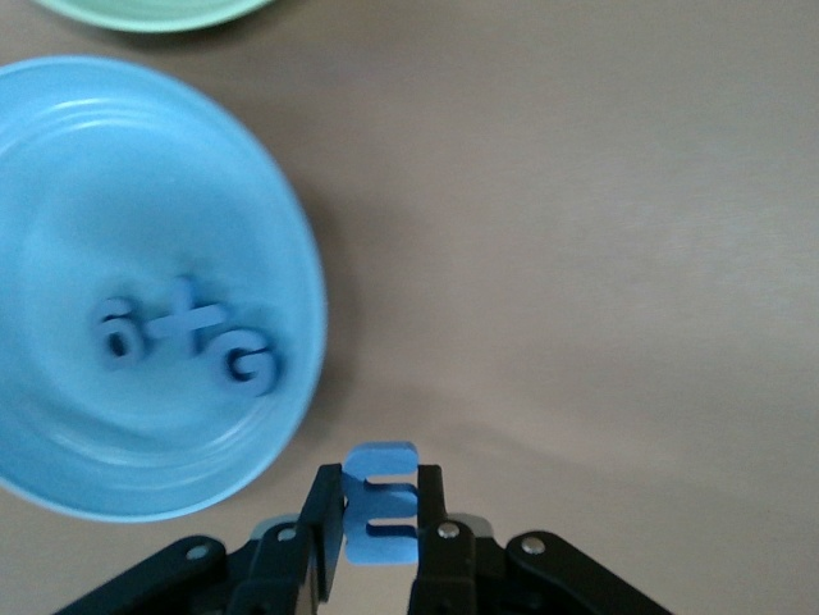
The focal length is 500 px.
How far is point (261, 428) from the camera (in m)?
0.227
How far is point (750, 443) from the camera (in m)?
0.220
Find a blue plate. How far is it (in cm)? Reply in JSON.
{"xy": [163, 310], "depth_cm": 23.1}
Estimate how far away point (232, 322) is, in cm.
22.7
